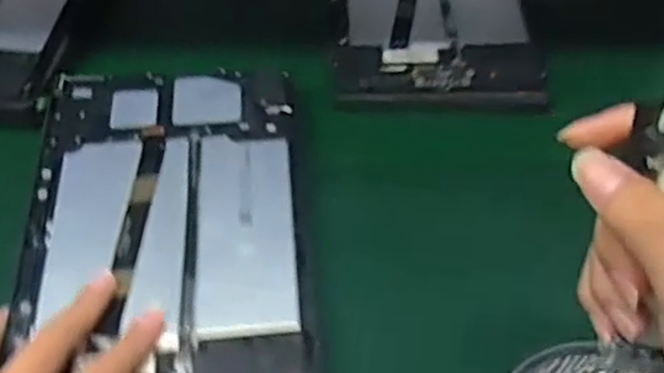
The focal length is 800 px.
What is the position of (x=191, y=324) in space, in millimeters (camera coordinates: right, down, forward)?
(-70, 69, 410)

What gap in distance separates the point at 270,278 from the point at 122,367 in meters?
0.088

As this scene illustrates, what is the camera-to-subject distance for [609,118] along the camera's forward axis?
0.276 meters

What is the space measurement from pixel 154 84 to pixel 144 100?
0.014 meters

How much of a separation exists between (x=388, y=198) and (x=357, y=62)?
0.102 metres

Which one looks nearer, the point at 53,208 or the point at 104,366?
the point at 104,366

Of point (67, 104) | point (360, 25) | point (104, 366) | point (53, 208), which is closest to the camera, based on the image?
point (104, 366)

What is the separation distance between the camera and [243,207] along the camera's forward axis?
1.509 feet

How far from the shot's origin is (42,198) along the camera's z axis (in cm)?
46.6

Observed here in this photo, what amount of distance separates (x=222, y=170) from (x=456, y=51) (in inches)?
7.83

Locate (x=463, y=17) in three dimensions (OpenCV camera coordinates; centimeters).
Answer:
(9.9, -12.6, 59.2)

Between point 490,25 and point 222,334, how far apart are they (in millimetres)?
317

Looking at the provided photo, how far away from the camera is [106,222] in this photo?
0.456m

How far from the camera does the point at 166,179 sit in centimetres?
47.5

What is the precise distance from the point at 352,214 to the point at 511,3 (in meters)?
0.211

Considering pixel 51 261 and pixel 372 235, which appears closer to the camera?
pixel 51 261

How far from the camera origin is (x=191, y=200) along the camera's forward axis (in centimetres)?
46.4

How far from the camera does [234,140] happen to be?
494 millimetres

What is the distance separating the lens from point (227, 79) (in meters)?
0.526

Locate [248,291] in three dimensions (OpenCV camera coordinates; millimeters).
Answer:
(-43, 55, 423)

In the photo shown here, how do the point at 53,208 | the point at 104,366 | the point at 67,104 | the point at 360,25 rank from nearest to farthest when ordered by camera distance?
the point at 104,366 < the point at 53,208 < the point at 67,104 < the point at 360,25

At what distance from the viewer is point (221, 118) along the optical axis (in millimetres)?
505

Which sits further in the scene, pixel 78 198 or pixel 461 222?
pixel 461 222
